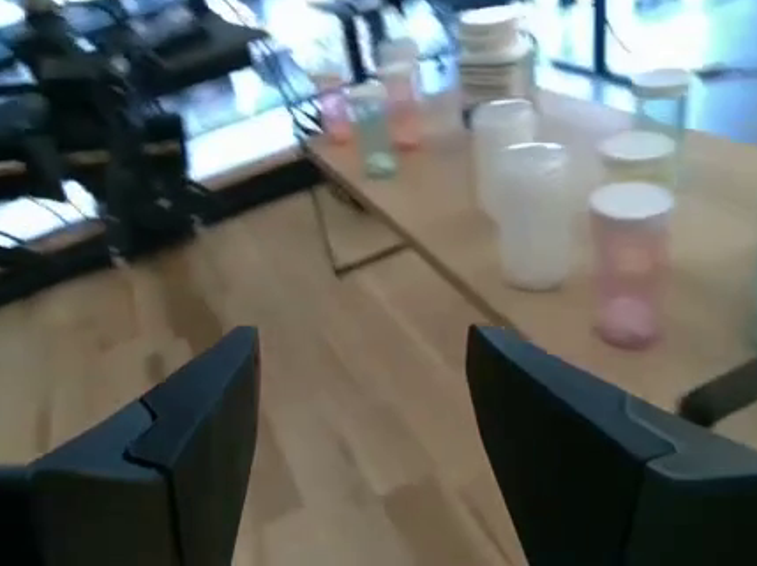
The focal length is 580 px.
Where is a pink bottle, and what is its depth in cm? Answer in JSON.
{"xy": [630, 205], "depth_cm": 19.8}
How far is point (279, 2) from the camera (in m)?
3.28
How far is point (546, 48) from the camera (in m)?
3.52
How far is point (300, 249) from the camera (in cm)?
64.4
